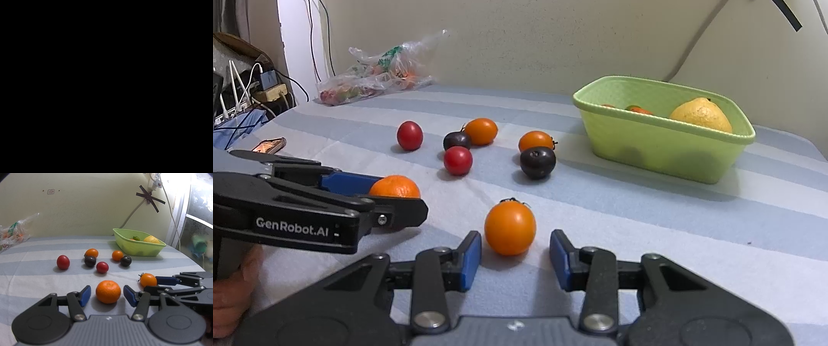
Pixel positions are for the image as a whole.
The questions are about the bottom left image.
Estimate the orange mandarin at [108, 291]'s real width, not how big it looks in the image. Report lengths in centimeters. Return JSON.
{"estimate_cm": 3.7}
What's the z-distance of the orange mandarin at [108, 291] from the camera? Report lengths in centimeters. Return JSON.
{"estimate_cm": 13.2}
